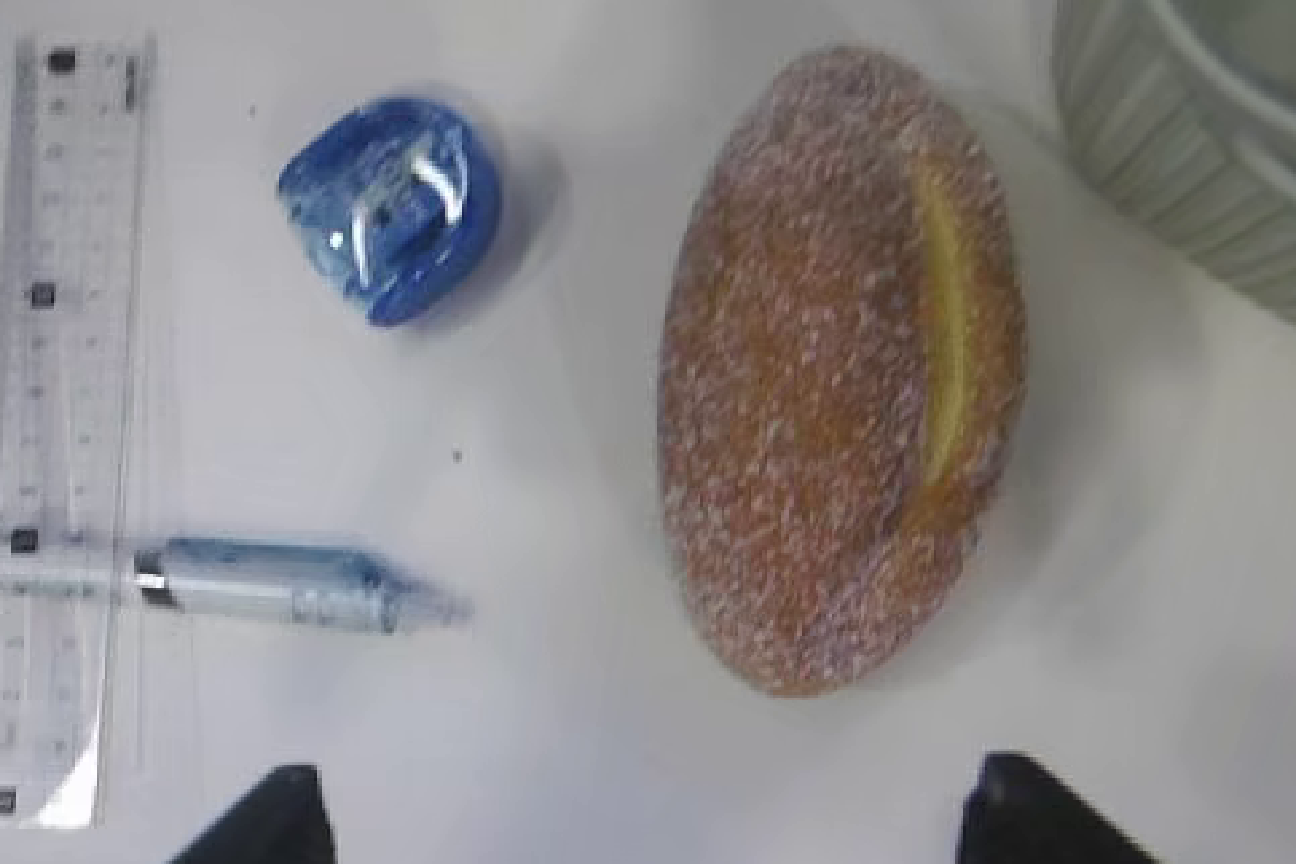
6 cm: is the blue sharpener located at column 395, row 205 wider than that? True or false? False.
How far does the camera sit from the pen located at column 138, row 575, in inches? About 10.5 in.
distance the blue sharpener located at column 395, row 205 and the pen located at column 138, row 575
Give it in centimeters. About 9.1 cm.
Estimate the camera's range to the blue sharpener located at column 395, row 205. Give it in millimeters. About 256 mm.
